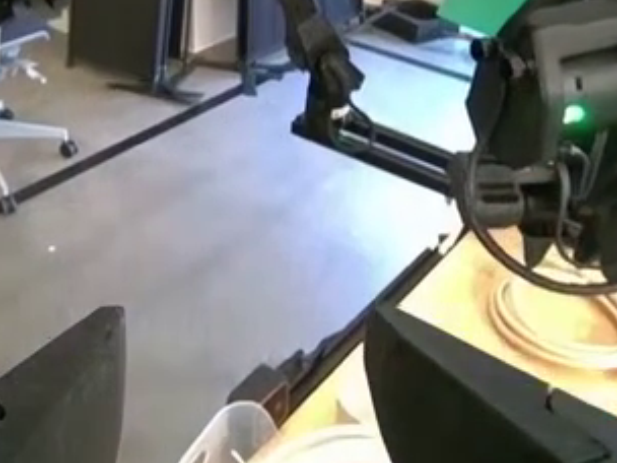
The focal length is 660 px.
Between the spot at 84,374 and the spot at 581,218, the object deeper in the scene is the spot at 581,218.
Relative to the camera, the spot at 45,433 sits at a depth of 6.2 cm.
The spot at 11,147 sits 236.5 cm from the camera.
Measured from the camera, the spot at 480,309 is 69.8 cm away.
